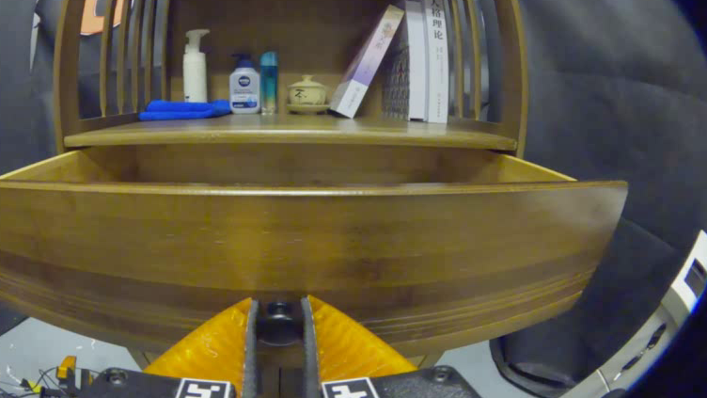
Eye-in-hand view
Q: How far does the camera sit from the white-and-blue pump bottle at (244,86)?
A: 540 millimeters
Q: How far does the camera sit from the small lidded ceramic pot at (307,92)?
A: 531 millimeters
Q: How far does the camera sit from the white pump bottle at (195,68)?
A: 474 millimeters
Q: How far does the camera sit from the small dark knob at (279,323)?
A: 130 millimeters
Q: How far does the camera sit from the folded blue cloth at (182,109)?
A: 440 millimeters
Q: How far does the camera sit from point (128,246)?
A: 127 millimeters
